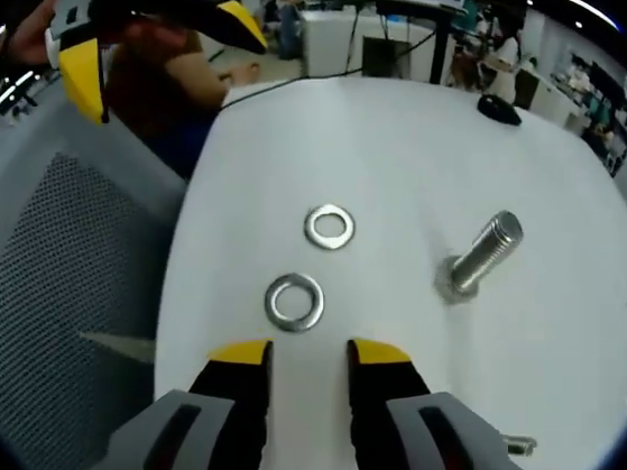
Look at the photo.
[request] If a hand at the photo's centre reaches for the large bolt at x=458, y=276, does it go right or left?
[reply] Right
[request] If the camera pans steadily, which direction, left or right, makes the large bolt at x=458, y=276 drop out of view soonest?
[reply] Left
